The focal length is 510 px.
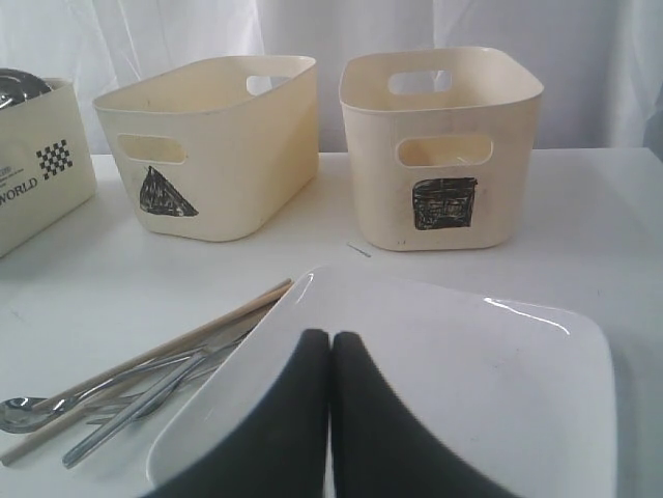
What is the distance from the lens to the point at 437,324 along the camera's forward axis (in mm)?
374

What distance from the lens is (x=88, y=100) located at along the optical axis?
74.8cm

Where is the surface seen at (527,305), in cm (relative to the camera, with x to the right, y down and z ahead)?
(13.9, 5.4, 36.0)

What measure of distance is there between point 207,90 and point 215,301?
0.322m

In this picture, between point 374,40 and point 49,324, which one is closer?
point 49,324

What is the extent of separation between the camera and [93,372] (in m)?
0.372

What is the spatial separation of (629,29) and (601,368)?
1.494 feet

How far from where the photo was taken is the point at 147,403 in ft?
1.094

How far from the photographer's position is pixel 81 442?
312 mm

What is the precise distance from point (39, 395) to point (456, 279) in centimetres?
32.4

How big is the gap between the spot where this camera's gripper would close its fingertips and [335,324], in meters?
0.269

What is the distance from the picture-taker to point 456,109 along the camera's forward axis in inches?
14.77

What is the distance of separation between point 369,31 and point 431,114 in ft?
1.005

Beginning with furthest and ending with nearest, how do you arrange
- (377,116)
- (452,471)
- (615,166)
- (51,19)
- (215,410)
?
1. (51,19)
2. (615,166)
3. (377,116)
4. (215,410)
5. (452,471)

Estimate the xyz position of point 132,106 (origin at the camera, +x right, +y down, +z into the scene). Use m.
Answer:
(-0.208, -0.128, 0.539)

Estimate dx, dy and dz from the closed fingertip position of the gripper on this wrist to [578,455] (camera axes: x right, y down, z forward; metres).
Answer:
(0.132, 0.088, 0.153)

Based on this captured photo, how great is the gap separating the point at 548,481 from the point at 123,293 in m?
0.365

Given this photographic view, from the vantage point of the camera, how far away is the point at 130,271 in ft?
1.631

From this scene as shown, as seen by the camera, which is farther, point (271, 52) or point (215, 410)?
point (271, 52)

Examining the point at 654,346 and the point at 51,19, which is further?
the point at 51,19

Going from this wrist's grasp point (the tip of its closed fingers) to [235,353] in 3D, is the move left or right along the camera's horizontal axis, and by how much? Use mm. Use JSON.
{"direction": "left", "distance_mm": 62}

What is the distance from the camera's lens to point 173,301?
44.3cm

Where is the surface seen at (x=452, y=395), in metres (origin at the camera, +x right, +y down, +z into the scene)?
(0.076, 0.103, 0.318)

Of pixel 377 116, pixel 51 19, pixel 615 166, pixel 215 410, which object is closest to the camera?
pixel 215 410

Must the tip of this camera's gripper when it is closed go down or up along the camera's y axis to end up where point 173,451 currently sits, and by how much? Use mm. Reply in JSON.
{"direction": "down", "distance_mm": 92}

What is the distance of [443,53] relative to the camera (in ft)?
1.841

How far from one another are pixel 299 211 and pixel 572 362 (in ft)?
1.082
